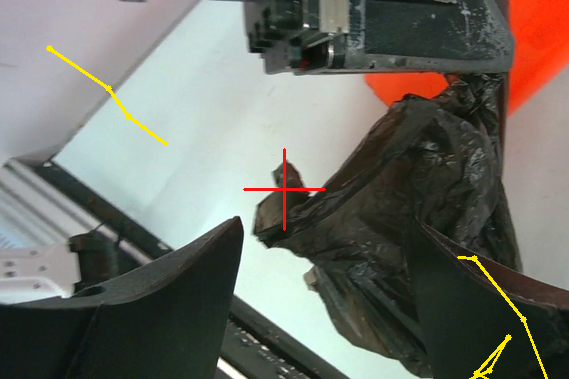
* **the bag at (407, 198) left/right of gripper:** Right.
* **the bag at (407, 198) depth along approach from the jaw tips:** 0.018m.
